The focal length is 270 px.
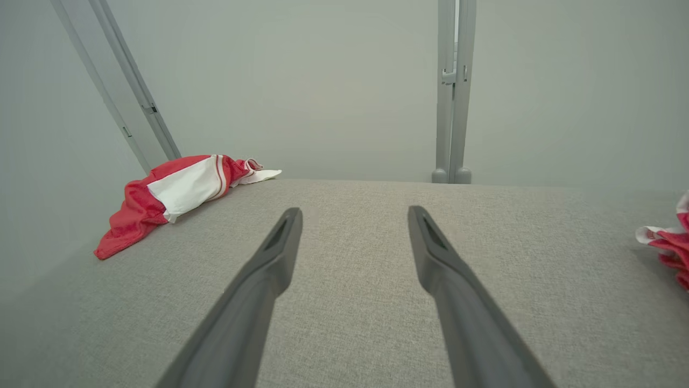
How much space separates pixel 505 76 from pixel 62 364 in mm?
874

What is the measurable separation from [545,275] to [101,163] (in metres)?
1.101

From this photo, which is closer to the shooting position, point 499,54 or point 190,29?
point 499,54

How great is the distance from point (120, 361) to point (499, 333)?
0.359 metres

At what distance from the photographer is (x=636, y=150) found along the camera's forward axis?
57.2cm

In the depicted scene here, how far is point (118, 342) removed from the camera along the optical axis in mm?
276

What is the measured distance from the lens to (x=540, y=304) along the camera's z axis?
0.233 meters

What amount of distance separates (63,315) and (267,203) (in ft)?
1.005

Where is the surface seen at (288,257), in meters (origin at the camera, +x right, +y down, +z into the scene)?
(-0.018, 0.021, 0.087)

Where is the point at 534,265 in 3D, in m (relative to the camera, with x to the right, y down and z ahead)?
(0.198, 0.075, 0.269)

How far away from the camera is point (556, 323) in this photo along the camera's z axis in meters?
0.217

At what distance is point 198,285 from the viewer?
12.65 inches

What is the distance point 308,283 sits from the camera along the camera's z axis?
29.5 centimetres

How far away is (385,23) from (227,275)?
2.004ft

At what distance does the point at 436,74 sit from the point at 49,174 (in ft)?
3.399

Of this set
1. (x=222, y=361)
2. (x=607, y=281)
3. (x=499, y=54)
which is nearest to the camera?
(x=222, y=361)

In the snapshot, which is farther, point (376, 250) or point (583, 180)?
point (583, 180)

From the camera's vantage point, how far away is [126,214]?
0.454 metres

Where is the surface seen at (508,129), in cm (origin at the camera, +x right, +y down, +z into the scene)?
(40.8, -15.7, 64.2)

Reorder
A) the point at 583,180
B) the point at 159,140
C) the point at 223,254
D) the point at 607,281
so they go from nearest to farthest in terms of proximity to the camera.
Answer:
the point at 607,281 → the point at 223,254 → the point at 583,180 → the point at 159,140

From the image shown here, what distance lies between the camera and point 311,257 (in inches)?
12.91

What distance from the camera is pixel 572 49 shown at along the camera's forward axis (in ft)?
1.708

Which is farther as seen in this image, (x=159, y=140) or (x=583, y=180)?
(x=159, y=140)
